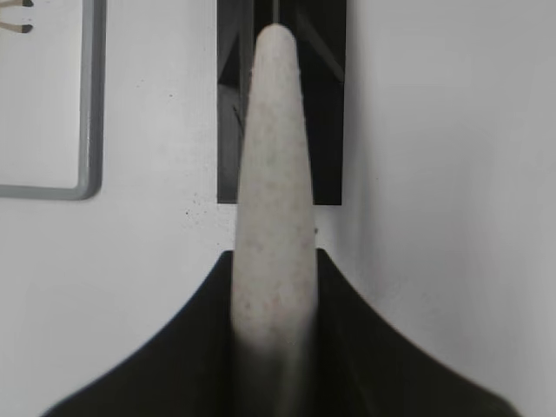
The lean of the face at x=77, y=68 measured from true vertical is 88 deg.
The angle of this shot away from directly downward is 7 deg.
